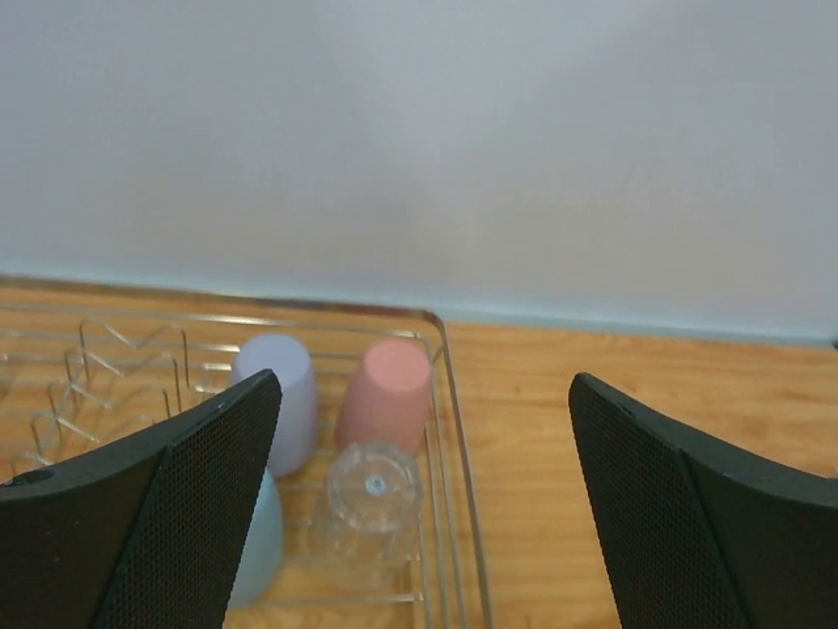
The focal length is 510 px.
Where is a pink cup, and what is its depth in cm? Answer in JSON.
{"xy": [385, 406], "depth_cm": 38.5}
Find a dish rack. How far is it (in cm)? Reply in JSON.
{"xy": [92, 374], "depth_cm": 47.6}
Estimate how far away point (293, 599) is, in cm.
38.2
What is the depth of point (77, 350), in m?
0.49
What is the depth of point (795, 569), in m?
0.06
